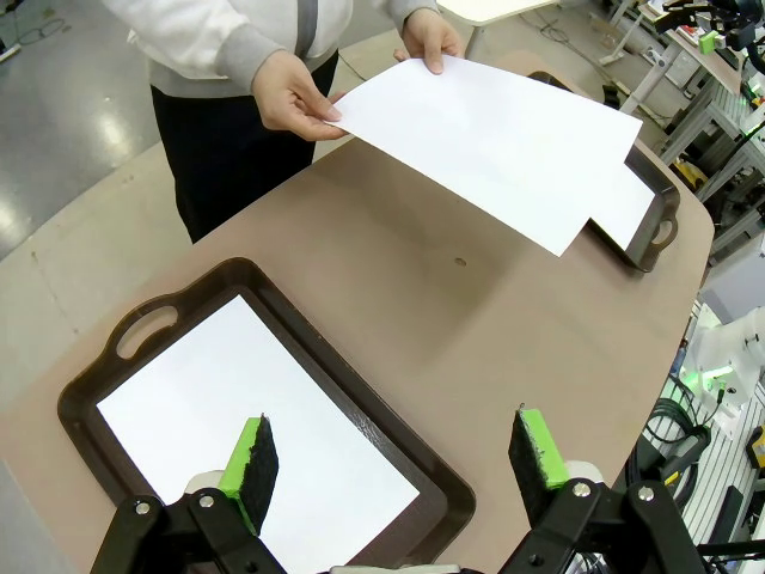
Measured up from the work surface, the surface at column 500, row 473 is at 0 centimetres.
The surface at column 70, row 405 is 2 centimetres above the work surface.
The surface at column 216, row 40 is 19 centimetres above the work surface.
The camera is 47 centimetres above the work surface.
